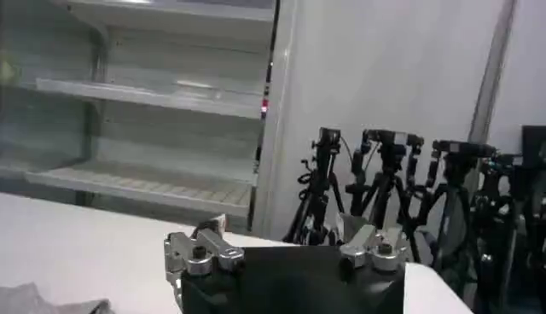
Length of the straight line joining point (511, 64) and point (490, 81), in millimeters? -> about 129mm
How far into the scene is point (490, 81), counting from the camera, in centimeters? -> about 145.8cm
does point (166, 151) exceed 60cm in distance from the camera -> yes
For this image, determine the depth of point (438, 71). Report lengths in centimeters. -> about 146.8cm
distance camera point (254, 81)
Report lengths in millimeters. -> about 1383mm
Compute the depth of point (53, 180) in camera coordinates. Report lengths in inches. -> about 43.4in
